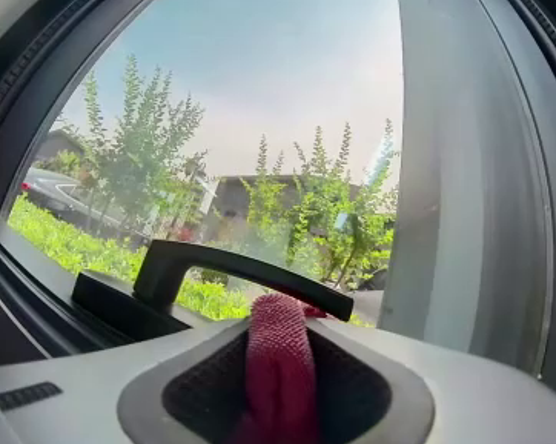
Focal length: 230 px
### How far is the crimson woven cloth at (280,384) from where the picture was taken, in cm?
7.7 cm.

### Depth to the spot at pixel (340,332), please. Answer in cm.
8.9 cm.

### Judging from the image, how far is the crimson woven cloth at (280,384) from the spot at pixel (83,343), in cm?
10.7 cm.

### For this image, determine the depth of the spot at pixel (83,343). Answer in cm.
9.6 cm.

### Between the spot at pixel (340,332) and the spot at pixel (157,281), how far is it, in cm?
10.3 cm.

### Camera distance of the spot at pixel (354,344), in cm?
7.8 cm.

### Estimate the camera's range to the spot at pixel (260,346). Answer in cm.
8.3 cm.

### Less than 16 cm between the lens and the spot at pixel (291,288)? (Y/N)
Y.

